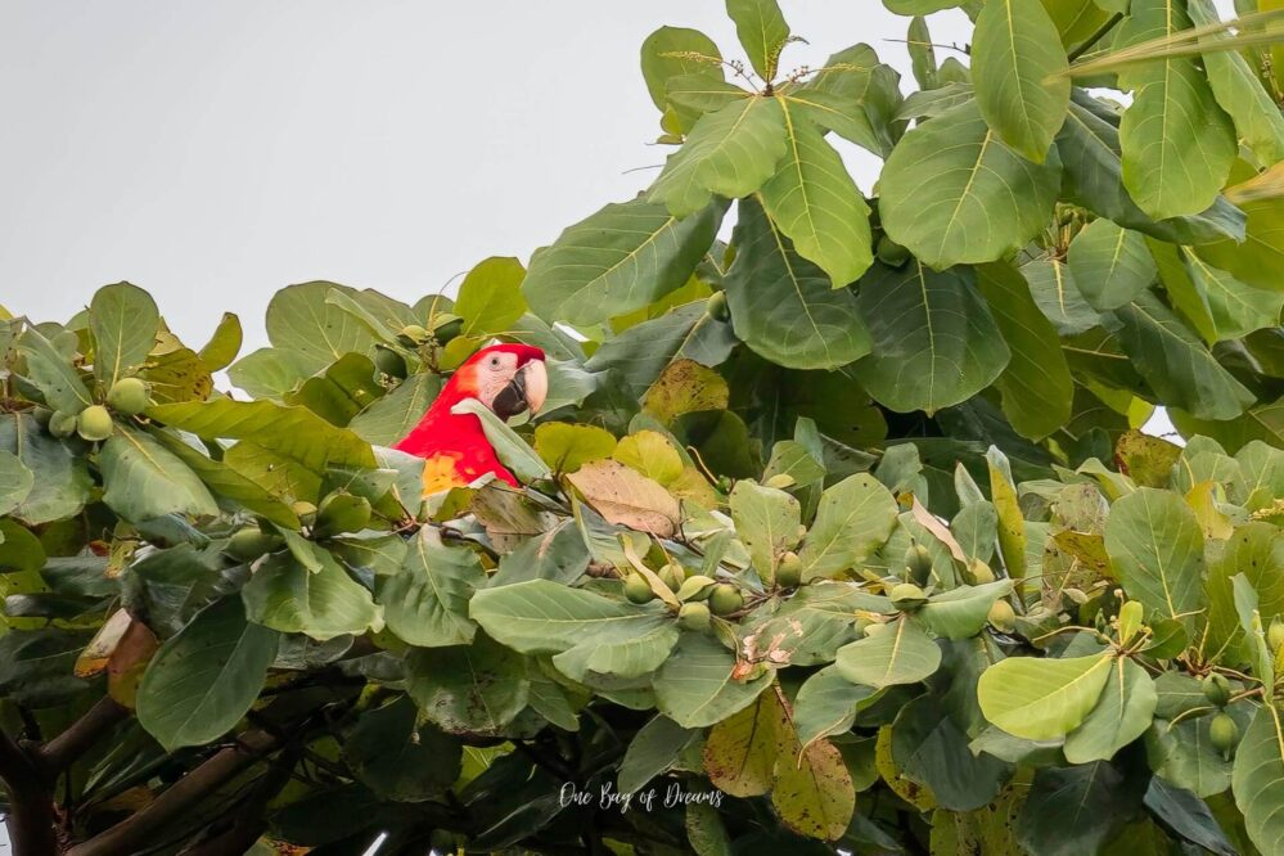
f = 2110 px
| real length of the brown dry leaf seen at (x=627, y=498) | 0.5 ft |
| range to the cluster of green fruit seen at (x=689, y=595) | 7.9 ft |
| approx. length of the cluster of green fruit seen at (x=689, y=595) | 0.5 ft |
